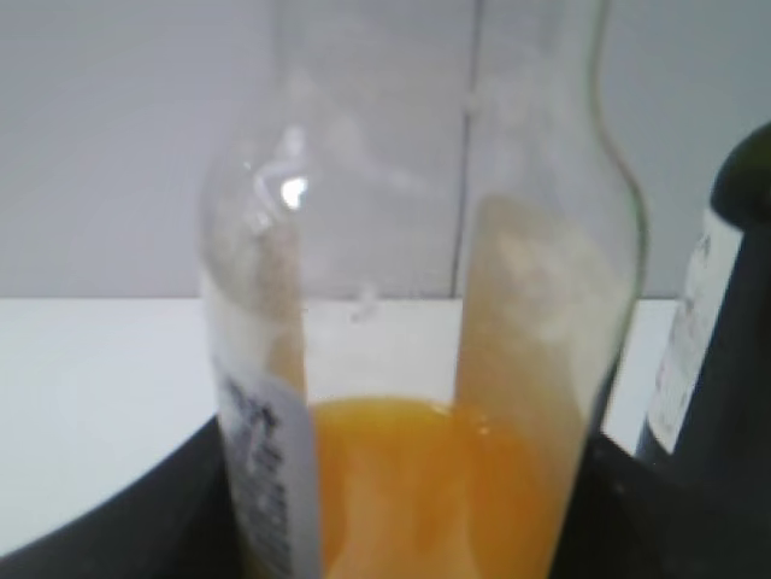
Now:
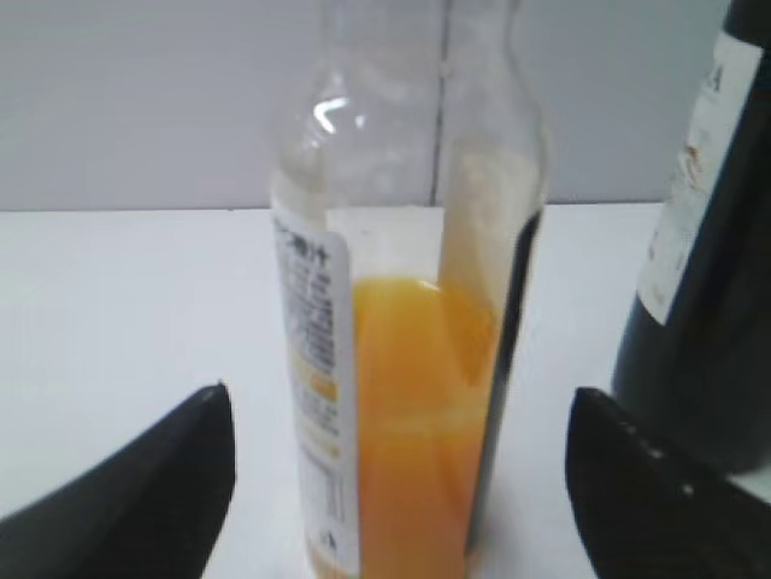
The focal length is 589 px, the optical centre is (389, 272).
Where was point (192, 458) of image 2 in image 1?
on the gripper
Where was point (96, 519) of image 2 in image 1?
on the gripper
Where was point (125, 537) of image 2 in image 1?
on the gripper
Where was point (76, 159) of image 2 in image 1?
[112, 275]
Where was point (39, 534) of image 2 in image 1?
on the gripper
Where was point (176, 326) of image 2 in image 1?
hidden
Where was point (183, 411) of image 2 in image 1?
on the gripper
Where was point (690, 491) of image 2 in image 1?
on the gripper
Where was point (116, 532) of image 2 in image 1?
on the gripper
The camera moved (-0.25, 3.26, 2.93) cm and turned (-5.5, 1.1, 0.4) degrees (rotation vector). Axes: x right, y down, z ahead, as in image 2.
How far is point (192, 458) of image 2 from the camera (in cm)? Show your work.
Same point in image 1: it moves with the camera, so can't triangulate
Depth ≈ 9.9 cm
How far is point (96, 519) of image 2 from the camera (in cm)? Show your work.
Same point in image 1: it moves with the camera, so can't triangulate
Depth ≈ 7.4 cm
